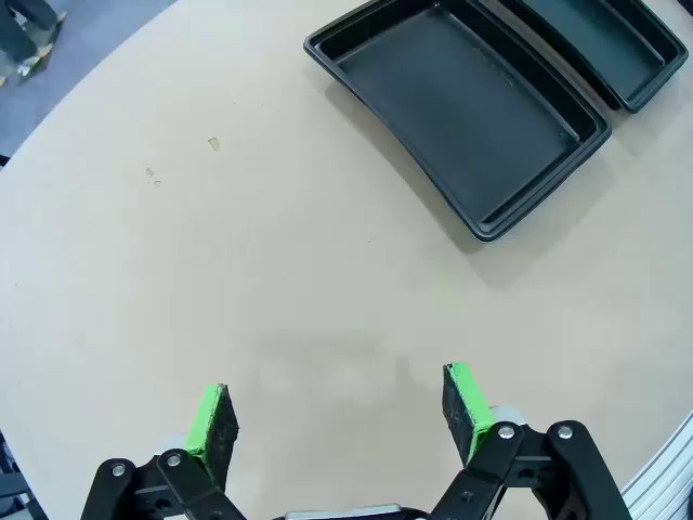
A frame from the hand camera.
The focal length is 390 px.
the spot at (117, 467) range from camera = 8.2 centimeters
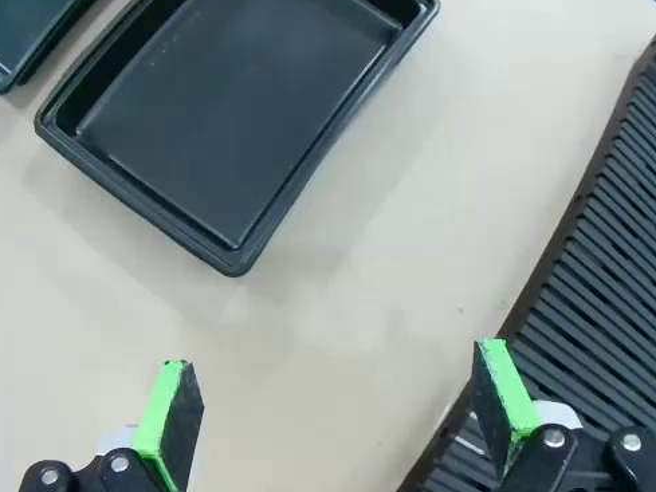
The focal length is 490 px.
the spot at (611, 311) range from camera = 25.1 centimeters
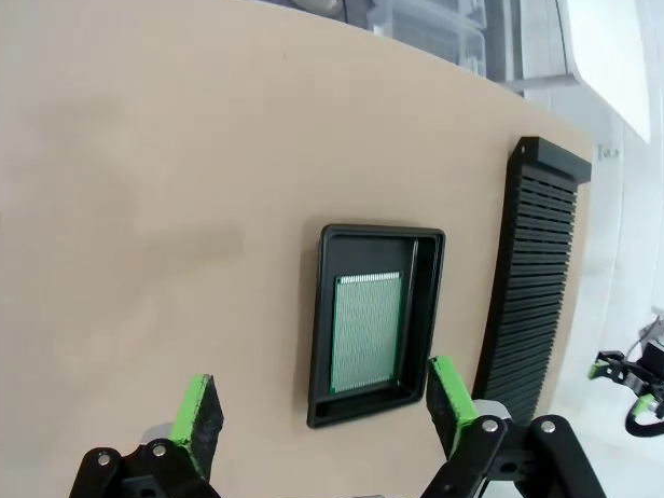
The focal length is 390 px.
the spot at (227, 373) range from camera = 31.6 centimeters
